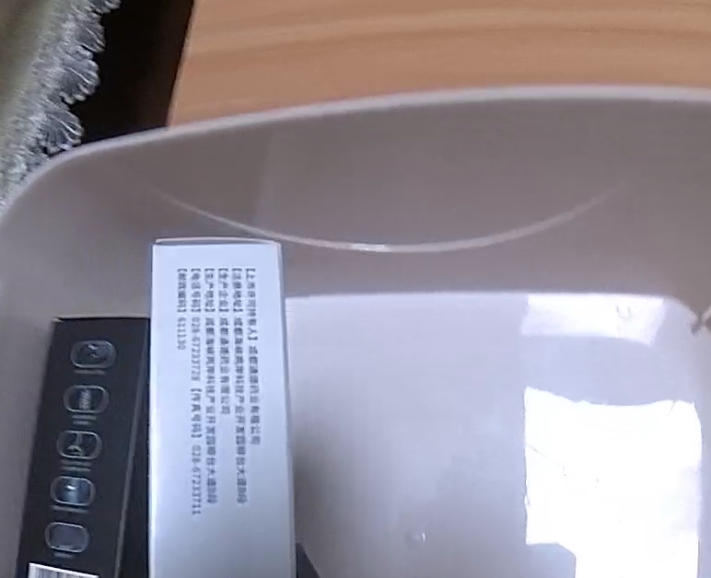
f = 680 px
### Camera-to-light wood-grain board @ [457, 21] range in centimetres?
35.8

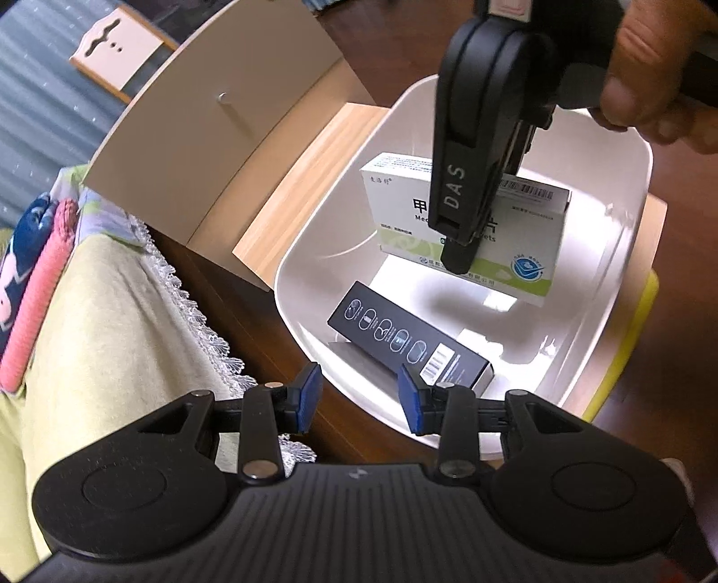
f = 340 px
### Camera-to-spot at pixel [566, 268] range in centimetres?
27.2

